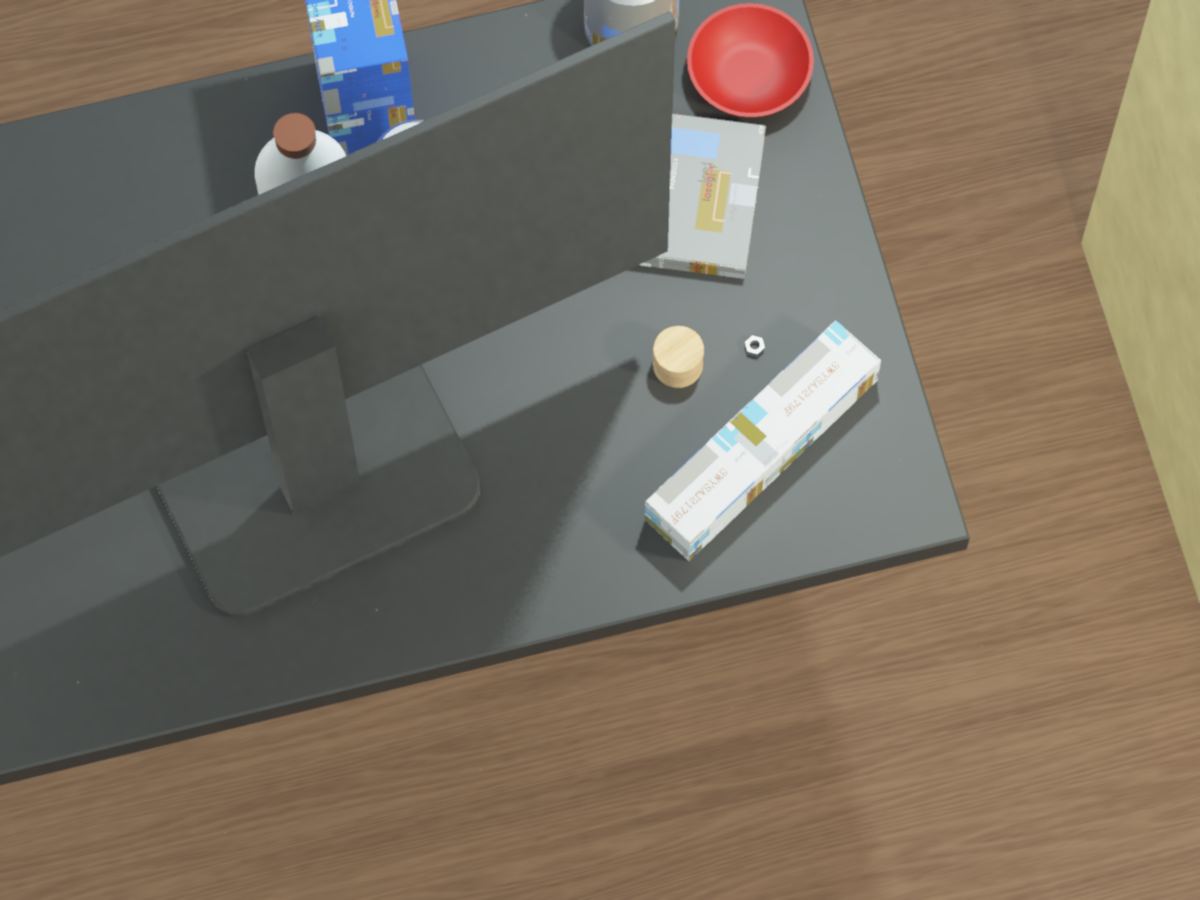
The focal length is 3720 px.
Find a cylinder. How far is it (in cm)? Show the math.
Position in the image: (678, 356)
Endpoints: (678, 326), (678, 387)
Size in the image = 387 - 326 = 61 px
True size ≈ 4.6 cm
Depth = focal length × true size / size in the image = 3720 × 4.6 / 61 = 280.5 cm
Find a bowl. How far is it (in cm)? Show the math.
Position in the image: (750, 60)
Endpoints: (687, 60), (812, 60)
Size in the image = 812 - 687 = 125 px
True size ≈ 9.7 cm
Depth = focal length × true size / size in the image = 3720 × 9.7 / 125 = 288.7 cm
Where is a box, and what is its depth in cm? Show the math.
Position in the image: (360, 68)
Endpoints: (319, 79), (407, 62)
Size in the image = √((407 - 319)² + (79 - 62)²) = 90 px
True size ≈ 6.5 cm
Depth = focal length × true size / size in the image = 3720 × 6.5 / 90 = 268.7 cm
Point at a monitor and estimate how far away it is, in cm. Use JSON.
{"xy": [330, 327], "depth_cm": 256.9}
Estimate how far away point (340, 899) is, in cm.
350.0
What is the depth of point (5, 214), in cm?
287.5
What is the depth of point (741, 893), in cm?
350.0
